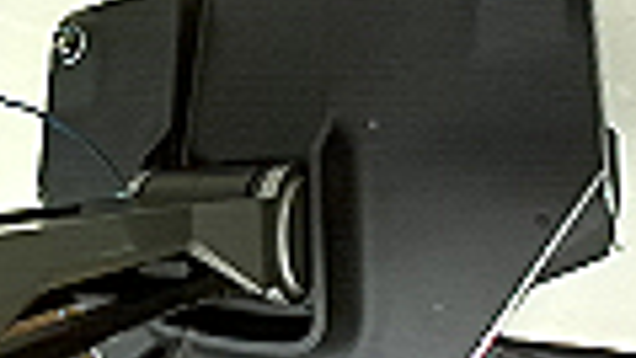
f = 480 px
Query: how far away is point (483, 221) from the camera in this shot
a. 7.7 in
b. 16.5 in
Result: b.
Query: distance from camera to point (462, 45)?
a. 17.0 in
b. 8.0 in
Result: a.
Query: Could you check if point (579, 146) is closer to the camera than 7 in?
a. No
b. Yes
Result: a.
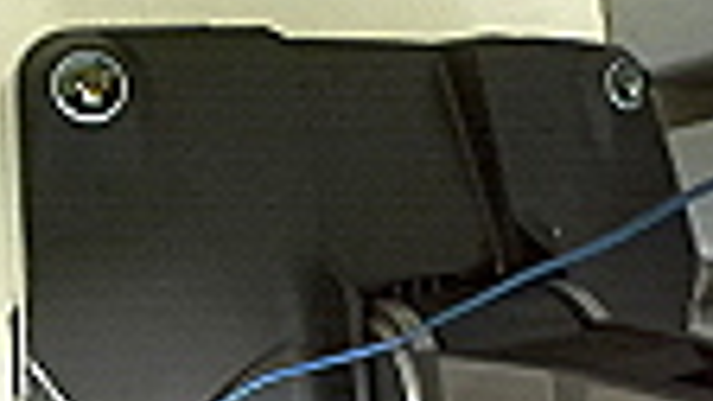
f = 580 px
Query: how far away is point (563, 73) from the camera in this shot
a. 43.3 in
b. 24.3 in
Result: b.
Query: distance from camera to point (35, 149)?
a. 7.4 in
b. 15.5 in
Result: b.
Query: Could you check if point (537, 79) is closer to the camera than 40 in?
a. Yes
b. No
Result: a.
